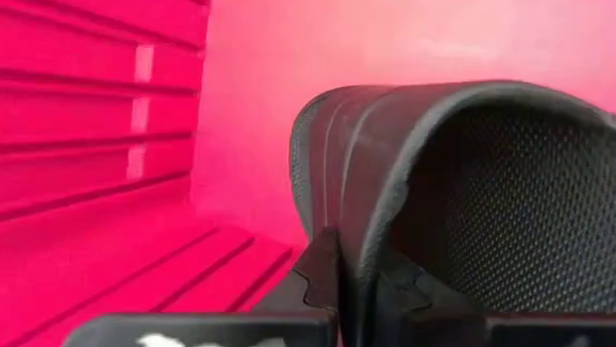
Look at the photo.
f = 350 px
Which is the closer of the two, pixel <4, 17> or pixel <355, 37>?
Weighing pixel <4, 17> against pixel <355, 37> for camera distance, the nearer is pixel <4, 17>.
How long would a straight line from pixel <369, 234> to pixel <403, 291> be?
Measured in 3D, the distance from pixel <369, 234> to pixel <403, 291> is 0.7 inches.
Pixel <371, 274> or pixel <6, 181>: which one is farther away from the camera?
Of the two, pixel <371, 274> and pixel <6, 181>, the farther is pixel <6, 181>.
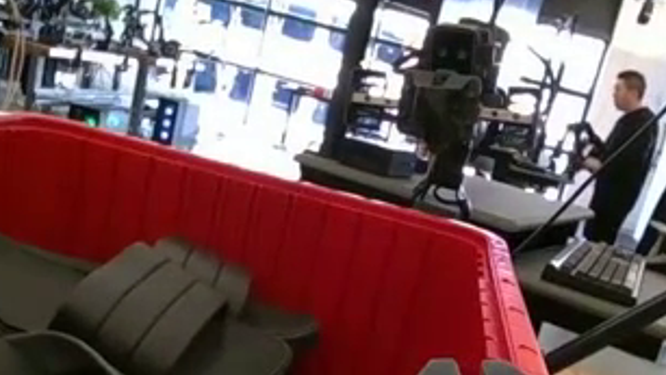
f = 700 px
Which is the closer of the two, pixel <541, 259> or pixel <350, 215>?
Weighing pixel <541, 259> against pixel <350, 215> for camera distance, the nearer is pixel <350, 215>.
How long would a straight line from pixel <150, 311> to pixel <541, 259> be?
Measured in 3D, the distance from pixel <150, 311> to pixel <541, 259> is 36.3 inches.
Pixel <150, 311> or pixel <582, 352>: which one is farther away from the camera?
Of the two, pixel <150, 311> and pixel <582, 352>, the farther is pixel <582, 352>.
